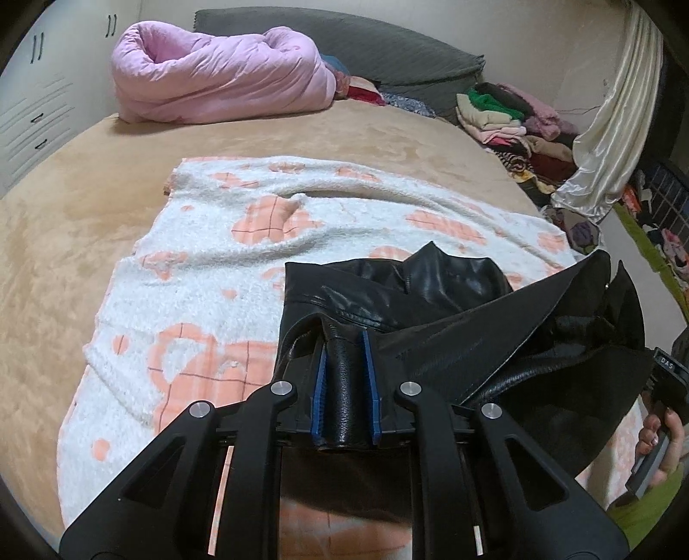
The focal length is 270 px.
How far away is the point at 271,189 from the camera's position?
40.7cm

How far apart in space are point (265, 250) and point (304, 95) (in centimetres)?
76.1

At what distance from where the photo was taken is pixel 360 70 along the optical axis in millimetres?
1405

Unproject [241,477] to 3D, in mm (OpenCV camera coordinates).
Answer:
(-23, 45, 43)

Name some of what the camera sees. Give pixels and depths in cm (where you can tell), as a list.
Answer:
- cream curtain [612,125]
- black leather jacket [414,293]
- grey headboard cushion [353,48]: 130.3 cm
- tan bed [65,207]
- rolled pink quilt [215,73]: 54.3 cm

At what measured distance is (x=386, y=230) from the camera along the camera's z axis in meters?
0.418

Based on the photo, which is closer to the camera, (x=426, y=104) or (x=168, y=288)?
(x=168, y=288)

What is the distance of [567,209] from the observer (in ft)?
3.985

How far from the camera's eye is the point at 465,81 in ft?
4.580

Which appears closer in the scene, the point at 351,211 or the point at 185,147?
the point at 351,211

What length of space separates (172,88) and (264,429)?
89.3cm

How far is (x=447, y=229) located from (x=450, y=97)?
1.654m

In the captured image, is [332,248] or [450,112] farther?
[450,112]

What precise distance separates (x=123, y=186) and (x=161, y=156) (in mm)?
147

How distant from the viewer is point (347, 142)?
2.302 ft

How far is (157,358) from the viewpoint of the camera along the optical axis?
20.3 centimetres

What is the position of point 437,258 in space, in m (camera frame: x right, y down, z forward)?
(0.133, -0.023, 0.363)

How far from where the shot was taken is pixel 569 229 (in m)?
1.152
